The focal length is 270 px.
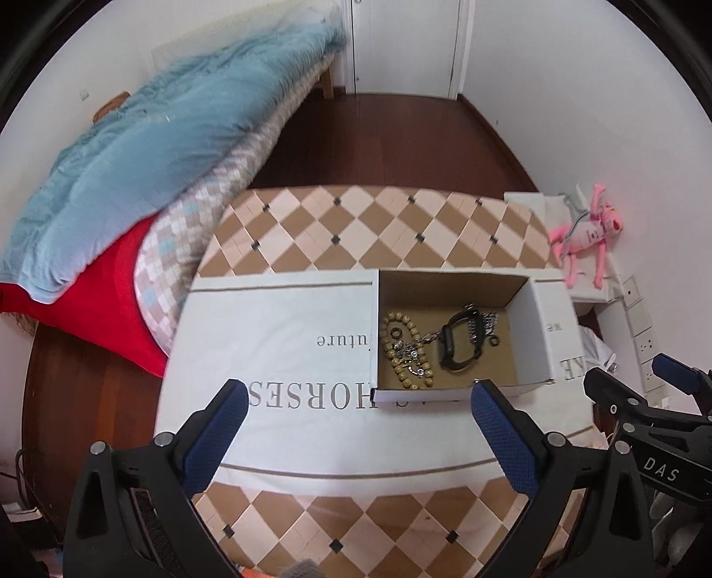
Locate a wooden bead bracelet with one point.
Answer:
[402,351]

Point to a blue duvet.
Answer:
[134, 169]

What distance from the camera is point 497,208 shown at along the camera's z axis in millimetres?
418

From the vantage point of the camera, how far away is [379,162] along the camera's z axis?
4.019 ft

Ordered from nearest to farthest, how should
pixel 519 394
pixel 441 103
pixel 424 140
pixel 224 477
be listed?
1. pixel 224 477
2. pixel 519 394
3. pixel 424 140
4. pixel 441 103

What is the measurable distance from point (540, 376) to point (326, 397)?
0.755 ft

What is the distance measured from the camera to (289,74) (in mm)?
685

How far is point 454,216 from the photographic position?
0.407 meters

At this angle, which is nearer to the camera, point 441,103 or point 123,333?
point 123,333

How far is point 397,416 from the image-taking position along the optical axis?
269mm

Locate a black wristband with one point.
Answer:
(458, 347)

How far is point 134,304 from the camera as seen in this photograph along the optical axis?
0.338 meters

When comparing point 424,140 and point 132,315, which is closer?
point 132,315

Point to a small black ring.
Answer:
[493,341]

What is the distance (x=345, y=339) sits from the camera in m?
0.314

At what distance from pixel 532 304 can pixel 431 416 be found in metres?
0.165

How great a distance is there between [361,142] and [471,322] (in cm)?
136.4

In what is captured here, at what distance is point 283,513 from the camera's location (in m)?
0.216

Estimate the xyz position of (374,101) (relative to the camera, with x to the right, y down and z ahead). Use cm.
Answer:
(12.9, -153.9, 168.2)

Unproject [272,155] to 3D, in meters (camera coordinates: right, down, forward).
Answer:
(-0.470, -0.801, 1.290)

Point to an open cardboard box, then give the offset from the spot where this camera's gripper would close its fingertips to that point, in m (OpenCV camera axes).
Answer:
(541, 329), offset (0.191, -0.007, 0.107)

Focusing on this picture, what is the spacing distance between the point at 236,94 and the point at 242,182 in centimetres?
23.4
